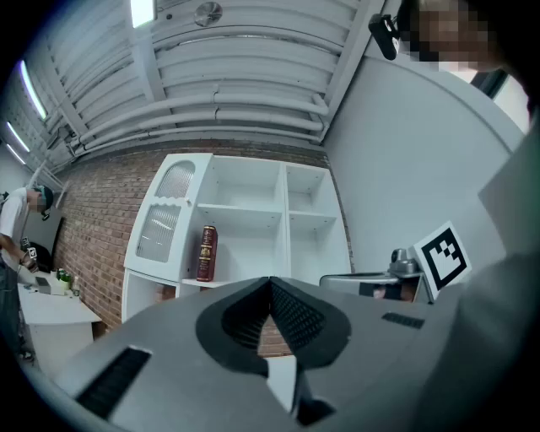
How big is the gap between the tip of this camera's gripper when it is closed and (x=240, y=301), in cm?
5.1

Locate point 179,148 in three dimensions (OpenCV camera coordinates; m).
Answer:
(-0.950, -0.705, 1.075)

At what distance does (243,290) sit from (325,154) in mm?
1575

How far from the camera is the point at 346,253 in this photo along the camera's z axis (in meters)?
0.525

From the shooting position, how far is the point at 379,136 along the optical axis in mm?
638

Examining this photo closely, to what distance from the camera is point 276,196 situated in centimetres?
75.6

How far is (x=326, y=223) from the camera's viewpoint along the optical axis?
26.19 inches

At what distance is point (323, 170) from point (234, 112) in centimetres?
92.6

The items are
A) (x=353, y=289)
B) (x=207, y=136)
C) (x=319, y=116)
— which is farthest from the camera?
(x=207, y=136)

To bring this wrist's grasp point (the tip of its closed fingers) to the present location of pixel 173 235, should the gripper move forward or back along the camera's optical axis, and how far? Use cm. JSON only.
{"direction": "forward", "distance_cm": 32.5}

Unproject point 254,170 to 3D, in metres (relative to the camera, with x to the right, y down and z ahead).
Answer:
(-0.096, -0.273, 0.737)

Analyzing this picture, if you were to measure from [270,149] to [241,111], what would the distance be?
1.472 ft

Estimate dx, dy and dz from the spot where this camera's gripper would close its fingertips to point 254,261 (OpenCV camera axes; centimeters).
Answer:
(-9.7, 20.7, 57.2)

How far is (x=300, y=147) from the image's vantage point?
1.288 metres

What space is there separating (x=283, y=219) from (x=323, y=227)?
0.304m

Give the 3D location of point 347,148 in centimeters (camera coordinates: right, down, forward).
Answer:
(69.7, -60.4, 97.8)

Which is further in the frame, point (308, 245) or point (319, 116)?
point (319, 116)

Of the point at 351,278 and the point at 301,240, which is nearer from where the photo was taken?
the point at 351,278

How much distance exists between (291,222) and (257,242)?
0.231m

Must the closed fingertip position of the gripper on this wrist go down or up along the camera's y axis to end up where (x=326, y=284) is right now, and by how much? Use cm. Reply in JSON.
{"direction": "down", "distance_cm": 4.5}

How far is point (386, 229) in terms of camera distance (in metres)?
0.631

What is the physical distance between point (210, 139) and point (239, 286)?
1513mm

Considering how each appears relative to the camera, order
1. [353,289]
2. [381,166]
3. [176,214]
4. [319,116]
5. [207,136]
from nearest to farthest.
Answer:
[353,289] < [176,214] < [381,166] < [319,116] < [207,136]

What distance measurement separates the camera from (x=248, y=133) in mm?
1242

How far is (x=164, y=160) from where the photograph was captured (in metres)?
0.580

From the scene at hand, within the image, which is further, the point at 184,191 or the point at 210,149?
the point at 210,149

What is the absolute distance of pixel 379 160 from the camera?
26.40 inches
